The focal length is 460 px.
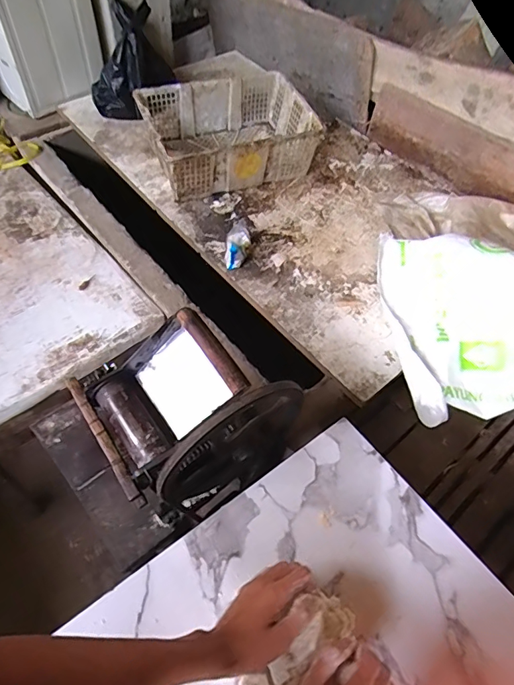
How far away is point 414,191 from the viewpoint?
4.583ft

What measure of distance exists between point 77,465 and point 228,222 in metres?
0.736

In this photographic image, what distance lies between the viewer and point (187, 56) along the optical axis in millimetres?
1935

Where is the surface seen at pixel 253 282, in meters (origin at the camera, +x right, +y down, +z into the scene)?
(-0.009, -0.152, 1.164)

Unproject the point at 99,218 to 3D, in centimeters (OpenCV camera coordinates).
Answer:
(-45.1, -35.2, 130.6)

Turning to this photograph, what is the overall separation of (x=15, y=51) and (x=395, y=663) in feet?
5.682

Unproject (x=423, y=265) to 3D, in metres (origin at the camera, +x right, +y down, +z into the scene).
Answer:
(0.377, -0.175, 1.036)

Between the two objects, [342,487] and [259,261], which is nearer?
[342,487]

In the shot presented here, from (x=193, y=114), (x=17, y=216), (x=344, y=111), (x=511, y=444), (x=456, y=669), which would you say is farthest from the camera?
(x=344, y=111)

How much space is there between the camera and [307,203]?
135.3cm

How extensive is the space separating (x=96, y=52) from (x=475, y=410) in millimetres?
1572

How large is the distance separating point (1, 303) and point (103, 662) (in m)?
0.944

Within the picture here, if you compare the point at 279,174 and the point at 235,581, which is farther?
the point at 279,174

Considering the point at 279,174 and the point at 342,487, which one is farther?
the point at 279,174

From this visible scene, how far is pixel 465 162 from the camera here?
4.555 ft

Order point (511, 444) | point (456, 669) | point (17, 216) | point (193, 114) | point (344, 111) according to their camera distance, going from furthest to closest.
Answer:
point (344, 111) → point (193, 114) → point (17, 216) → point (511, 444) → point (456, 669)

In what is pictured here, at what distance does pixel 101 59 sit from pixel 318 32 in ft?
2.381

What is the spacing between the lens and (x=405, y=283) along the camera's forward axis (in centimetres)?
104.4

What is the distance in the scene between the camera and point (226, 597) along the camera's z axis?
0.579 m

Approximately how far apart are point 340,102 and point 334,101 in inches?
0.97

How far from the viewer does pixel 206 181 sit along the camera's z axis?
1.296m

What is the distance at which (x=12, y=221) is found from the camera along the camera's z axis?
127.6 centimetres

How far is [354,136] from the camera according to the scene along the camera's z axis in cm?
155.0
